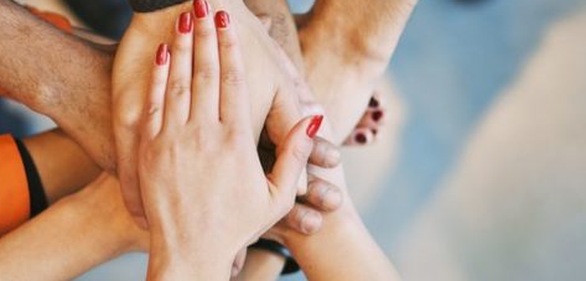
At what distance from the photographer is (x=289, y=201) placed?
82 centimetres

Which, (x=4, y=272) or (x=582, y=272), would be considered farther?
(x=582, y=272)

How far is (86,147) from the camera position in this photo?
0.92 m

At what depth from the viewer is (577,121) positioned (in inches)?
52.7

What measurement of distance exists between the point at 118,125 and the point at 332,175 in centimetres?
24

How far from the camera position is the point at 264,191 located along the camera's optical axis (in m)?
0.80

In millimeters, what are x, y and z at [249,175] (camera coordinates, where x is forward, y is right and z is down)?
(795, -40, 32)

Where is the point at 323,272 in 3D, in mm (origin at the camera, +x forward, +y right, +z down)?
(890, 32, 137)

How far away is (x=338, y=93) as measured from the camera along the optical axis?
3.30 ft

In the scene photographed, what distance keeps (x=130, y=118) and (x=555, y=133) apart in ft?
2.44

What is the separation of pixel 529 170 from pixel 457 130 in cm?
13

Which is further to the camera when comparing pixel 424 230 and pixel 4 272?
pixel 424 230

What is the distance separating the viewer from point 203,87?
0.82 m

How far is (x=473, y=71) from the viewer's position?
1.36 metres

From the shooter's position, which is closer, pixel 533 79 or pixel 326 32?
pixel 326 32

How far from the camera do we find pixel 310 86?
100 centimetres

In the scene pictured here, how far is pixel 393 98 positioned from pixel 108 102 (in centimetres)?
57

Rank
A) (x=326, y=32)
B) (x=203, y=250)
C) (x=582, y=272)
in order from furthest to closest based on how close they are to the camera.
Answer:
(x=582, y=272)
(x=326, y=32)
(x=203, y=250)

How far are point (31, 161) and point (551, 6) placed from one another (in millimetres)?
857

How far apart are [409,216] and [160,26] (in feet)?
1.98

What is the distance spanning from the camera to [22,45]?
887mm

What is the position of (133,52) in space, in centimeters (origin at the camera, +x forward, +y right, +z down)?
(87, -16, -9)

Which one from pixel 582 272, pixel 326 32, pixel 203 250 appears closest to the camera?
pixel 203 250
